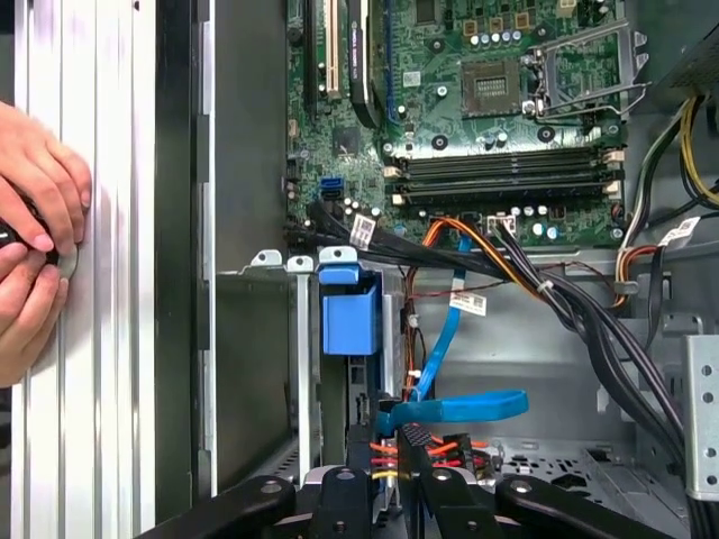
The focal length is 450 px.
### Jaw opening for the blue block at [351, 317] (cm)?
Approximately 2.6 centimeters.

